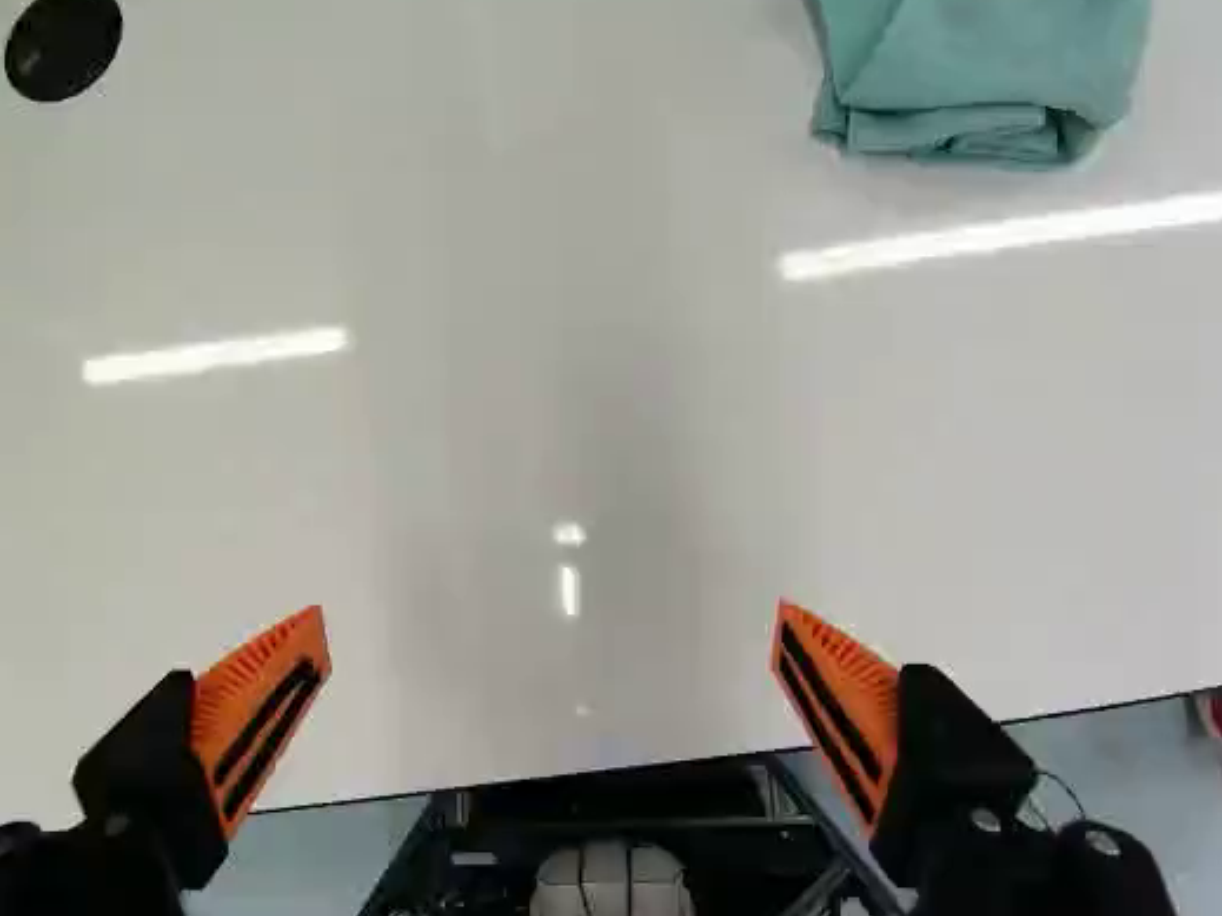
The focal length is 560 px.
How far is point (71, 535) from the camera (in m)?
0.33
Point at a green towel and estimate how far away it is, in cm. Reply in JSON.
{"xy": [980, 29], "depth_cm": 26.1}
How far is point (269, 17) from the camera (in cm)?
35.1
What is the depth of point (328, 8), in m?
0.35
